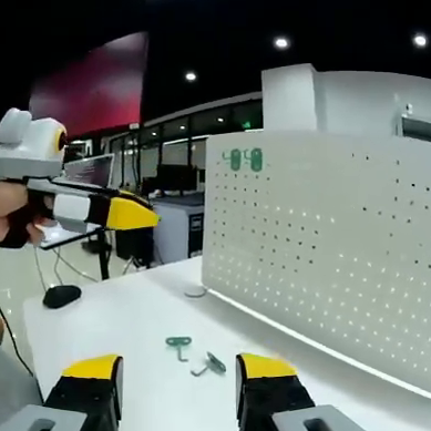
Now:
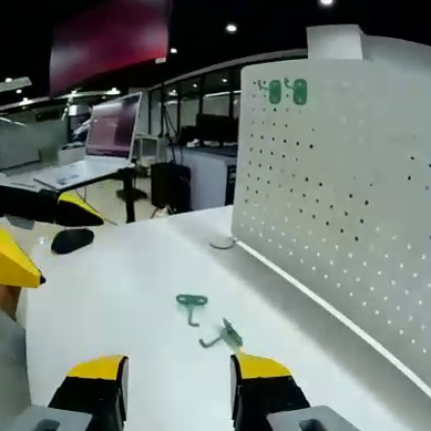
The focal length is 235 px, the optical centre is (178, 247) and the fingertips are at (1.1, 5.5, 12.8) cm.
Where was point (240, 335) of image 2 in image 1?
[223, 363]
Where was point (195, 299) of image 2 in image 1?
[181, 340]
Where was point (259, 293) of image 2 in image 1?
[234, 330]
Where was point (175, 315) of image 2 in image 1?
[166, 354]
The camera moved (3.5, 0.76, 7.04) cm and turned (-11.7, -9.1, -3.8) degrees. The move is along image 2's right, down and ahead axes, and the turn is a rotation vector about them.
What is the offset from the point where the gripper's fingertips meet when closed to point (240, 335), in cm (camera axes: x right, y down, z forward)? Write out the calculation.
Same point in image 1: (223, 363)
Lens distortion: too large to triangulate
Depth by eye ≈ 27.8 cm
Right of the camera ≈ 7.9 cm
Down from the camera ≈ 11.3 cm
Offset = (right, down, depth) - fingertips = (7.9, 11.3, 27.8) - (1.1, 5.5, 12.8) = (6.8, 5.8, 15.0) cm
Between the fingers? no
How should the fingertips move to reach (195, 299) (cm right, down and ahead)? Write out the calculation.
Same point in image 1: (181, 340)
Lens distortion: small
Without the rotation = (181, 340) rotated by (11.7, 9.1, 3.8) degrees = (213, 290)
Disparity in x = 213 - 195 = 18 px
Pixels from centre = 213 - 178 = 35 px
Depth = (focal length · move right - pixels from centre · move ahead) / disparity = (235 · 3.5 - 35 · 7.04) / 18 = (822.5 - 246.4) / 18 = 576.1 / 18 = 32.0 cm
Right of the camera ≈ 2.4 cm
Down from the camera ≈ 7.3 cm
Offset = (right, down, depth) - fingertips = (2.4, 7.3, 32.0) - (1.1, 5.5, 12.8) = (1.3, 1.8, 19.2) cm
Between the fingers? no
